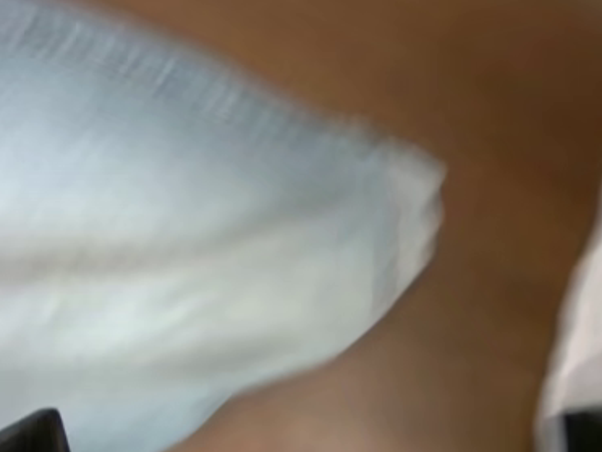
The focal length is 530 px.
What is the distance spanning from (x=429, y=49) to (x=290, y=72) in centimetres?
9.7

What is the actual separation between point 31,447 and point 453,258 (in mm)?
245

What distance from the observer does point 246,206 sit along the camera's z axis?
242 mm

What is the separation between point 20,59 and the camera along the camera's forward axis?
8.32 inches

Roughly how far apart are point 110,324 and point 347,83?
0.546 ft

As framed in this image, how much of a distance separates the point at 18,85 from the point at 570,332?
12.78 inches

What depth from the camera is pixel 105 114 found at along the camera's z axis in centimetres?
22.2

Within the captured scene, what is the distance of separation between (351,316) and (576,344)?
16.4 cm

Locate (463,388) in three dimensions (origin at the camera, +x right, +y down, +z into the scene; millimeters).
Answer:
(89, 89, 279)

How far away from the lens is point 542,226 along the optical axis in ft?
1.079

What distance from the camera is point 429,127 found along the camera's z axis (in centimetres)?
29.9

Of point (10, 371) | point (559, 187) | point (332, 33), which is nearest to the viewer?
point (10, 371)

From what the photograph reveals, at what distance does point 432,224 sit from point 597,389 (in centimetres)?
15.2

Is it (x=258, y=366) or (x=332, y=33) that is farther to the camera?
(x=332, y=33)

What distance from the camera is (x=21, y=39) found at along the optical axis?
21.3 cm

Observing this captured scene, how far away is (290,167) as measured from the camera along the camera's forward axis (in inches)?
10.04

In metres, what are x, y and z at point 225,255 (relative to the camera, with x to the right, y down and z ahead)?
(-0.033, 0.013, 0.234)

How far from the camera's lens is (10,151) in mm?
204

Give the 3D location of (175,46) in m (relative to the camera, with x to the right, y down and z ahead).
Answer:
(-0.055, -0.080, 0.240)

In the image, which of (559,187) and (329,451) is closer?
(329,451)

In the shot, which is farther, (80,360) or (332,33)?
(332,33)

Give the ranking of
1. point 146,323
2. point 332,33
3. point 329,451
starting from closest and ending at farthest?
point 146,323 < point 329,451 < point 332,33

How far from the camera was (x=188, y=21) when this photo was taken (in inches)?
9.65
